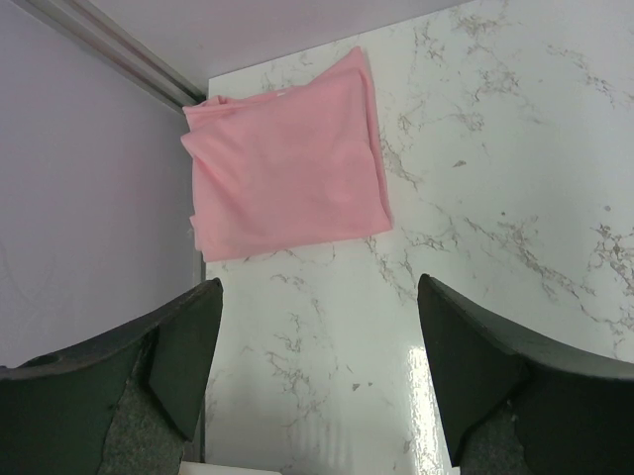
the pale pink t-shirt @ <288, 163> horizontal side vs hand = Left
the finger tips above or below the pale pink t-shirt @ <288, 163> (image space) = Below
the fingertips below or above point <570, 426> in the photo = Above
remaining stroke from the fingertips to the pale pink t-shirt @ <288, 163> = 24 centimetres
